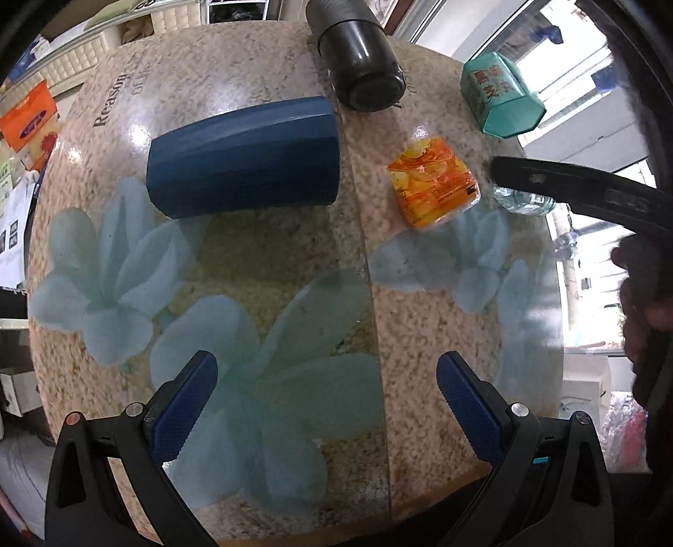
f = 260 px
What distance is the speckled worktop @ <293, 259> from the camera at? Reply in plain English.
Close to 0.184 m.

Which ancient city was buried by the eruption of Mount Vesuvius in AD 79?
The Roman city of Pompeii was buried by the eruption.

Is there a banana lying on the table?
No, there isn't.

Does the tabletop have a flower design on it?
Yes, it does.

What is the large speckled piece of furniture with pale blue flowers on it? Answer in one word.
Table

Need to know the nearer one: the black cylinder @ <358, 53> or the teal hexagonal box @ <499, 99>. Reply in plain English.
The black cylinder, it seems.

